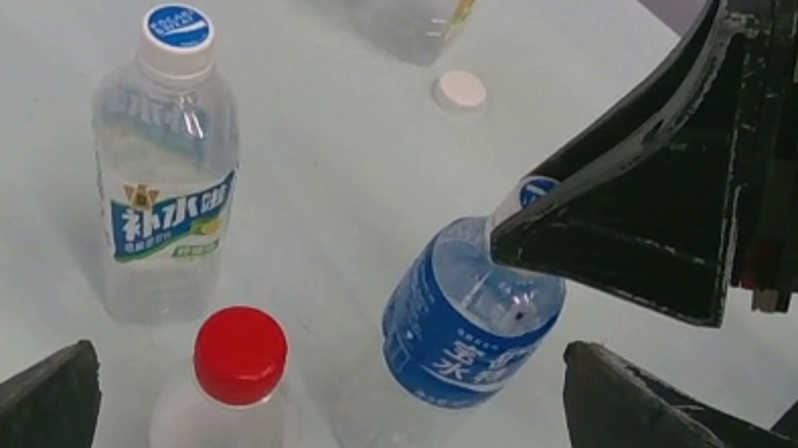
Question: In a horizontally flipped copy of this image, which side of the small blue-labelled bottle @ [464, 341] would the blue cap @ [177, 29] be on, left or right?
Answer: right

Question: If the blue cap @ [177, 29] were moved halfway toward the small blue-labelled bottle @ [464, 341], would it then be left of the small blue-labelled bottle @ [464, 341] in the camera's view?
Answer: yes

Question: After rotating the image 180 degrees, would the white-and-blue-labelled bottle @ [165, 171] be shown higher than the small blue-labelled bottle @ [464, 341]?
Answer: no

